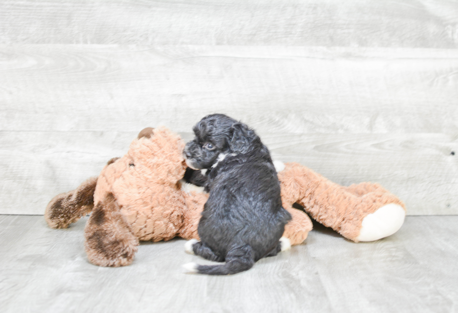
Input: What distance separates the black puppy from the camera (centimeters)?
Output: 88.6cm.
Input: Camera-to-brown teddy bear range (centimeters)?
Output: 96.8cm.
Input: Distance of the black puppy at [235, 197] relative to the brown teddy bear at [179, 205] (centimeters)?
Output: 11.8cm.
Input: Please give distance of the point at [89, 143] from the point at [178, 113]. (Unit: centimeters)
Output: 15.6cm.
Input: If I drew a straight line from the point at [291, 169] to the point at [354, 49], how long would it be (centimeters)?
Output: 23.0cm.
